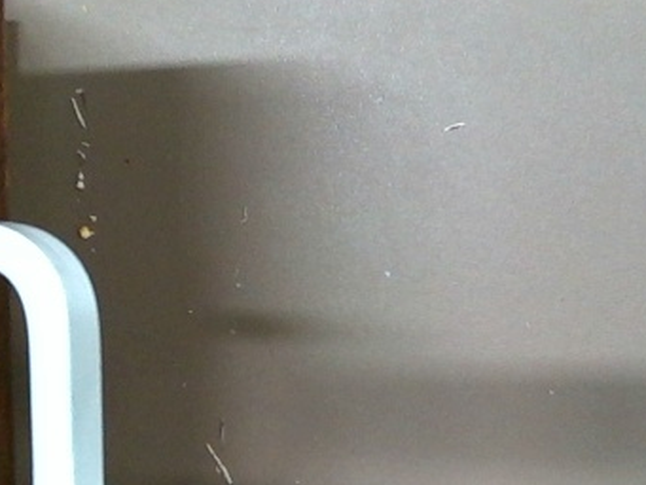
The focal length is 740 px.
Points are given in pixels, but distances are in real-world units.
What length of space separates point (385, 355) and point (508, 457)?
0.055 metres

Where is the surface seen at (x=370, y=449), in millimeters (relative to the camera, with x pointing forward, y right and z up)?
(260, 17, -75)

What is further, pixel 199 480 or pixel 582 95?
pixel 199 480

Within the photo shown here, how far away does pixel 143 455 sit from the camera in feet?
0.915

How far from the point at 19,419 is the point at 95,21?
0.529 feet

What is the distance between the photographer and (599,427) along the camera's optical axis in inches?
9.53

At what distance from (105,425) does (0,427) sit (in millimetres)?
119

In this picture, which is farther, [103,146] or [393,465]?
[103,146]

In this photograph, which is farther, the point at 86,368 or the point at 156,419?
the point at 156,419

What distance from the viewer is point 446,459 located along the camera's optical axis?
25.4 centimetres

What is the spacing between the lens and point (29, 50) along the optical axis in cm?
28.4

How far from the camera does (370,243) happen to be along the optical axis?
0.258 m

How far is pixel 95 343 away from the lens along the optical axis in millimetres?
129

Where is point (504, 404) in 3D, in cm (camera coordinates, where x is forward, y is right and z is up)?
(24.9, 6.3, -5.6)

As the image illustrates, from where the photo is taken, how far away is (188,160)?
27.2 centimetres

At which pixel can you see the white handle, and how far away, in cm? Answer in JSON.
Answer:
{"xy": [65, 449], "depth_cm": 12.4}

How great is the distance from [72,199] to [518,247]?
165 mm

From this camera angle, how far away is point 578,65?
241 millimetres
